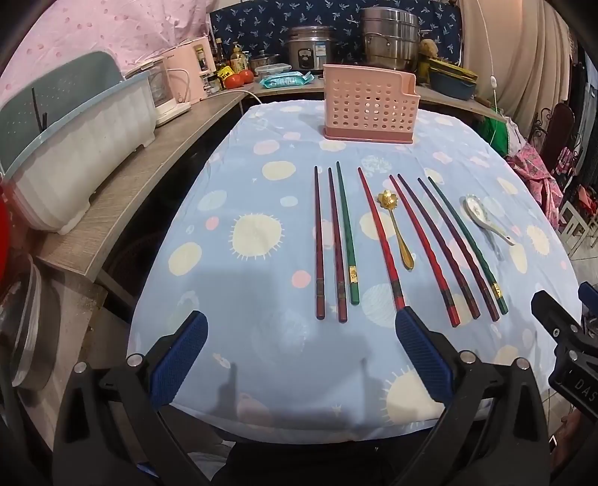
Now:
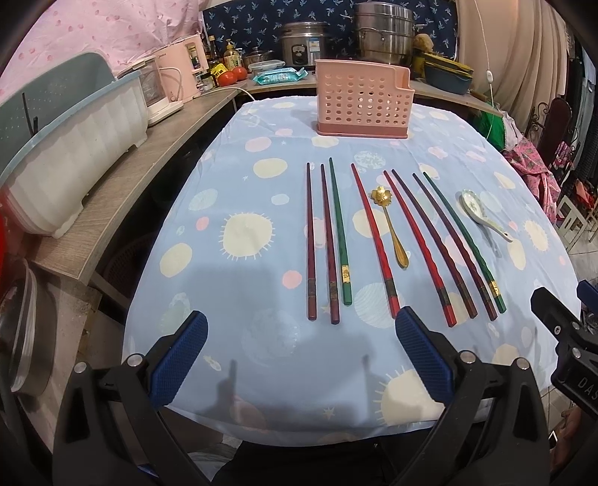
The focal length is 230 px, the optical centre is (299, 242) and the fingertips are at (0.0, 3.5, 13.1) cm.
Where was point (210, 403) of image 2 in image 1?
[213, 402]
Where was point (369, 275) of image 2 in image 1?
[376, 276]
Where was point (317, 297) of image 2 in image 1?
[326, 297]
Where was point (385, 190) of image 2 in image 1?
[391, 194]
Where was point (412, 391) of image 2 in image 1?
[414, 391]
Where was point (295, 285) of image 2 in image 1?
[304, 284]
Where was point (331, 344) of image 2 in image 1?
[336, 343]
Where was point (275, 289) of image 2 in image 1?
[284, 288]
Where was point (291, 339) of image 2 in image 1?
[301, 337]
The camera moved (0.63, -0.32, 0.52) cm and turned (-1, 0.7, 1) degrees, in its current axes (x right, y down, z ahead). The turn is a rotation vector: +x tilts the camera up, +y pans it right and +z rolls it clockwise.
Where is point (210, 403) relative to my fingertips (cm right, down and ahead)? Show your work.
Match in image 1: (213, 402)
Lens distortion: too large to triangulate
Estimated depth ~ 15.0 cm
Right of the camera ~ -7.5 cm
Down from the camera ~ 13.7 cm
From the fingertips = (right, down, depth) - fingertips = (-7.5, 13.7, 15.0) - (0.0, 3.5, 13.1) = (-7.5, 10.2, 1.9) cm
Is that point where the fingertips would close? no
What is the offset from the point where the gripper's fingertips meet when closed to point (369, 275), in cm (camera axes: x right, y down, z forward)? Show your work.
Match in image 1: (376, 276)
Lens distortion: small
Without the rotation = (376, 276) rotated by (1, -0.7, -1) degrees = (373, 270)
Parallax in y = 270 - 275 = -5 px, too small to triangulate
Estimated depth ~ 21.8 cm
Right of the camera ~ 6.9 cm
Down from the camera ~ 3.2 cm
From the fingertips = (right, down, depth) - fingertips = (6.9, 3.2, 21.8) - (0.0, 3.5, 13.1) = (6.9, -0.3, 8.7) cm
Is that point where the fingertips would close? no
